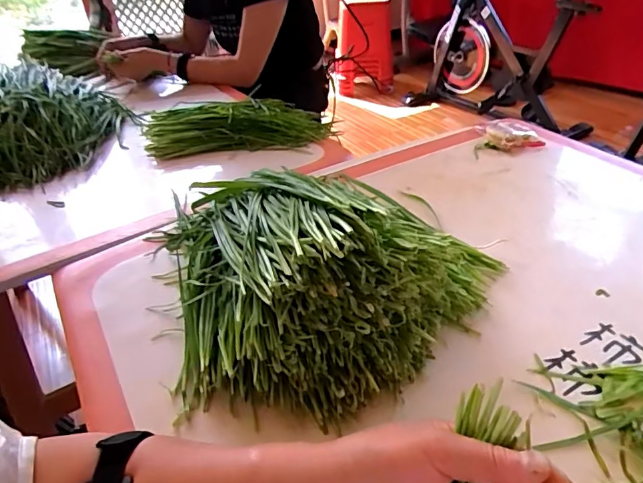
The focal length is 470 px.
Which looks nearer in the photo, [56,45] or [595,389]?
[595,389]

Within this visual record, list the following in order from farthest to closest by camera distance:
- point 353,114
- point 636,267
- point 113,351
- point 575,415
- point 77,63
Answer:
point 353,114
point 77,63
point 636,267
point 113,351
point 575,415

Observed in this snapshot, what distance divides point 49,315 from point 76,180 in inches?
41.31

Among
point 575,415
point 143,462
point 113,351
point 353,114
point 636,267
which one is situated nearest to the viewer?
point 143,462

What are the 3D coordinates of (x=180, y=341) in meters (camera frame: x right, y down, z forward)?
(-0.139, 0.099, 0.465)

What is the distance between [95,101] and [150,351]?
2.158 ft

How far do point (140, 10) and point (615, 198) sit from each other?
1987 millimetres

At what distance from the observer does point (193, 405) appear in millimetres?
401

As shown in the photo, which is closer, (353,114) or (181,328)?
(181,328)

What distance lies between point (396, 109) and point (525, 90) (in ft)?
2.303

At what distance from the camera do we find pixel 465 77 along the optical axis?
103.31 inches

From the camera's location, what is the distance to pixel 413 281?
1.254 feet

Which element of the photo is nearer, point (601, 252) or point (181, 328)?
point (181, 328)

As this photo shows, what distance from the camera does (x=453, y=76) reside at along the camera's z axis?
8.690ft

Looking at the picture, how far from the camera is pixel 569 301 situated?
48.1 centimetres

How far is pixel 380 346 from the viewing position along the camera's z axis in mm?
385

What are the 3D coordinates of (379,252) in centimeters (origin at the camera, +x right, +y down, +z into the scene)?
(4.6, 0.9, 37.4)

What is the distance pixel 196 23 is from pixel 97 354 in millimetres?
1037

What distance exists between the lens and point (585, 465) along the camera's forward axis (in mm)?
344

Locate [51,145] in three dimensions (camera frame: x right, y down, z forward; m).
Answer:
(-0.436, -0.154, 0.758)

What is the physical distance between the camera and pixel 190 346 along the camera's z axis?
417 mm

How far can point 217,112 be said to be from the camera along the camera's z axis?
2.688ft

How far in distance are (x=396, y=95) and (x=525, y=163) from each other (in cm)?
217.1
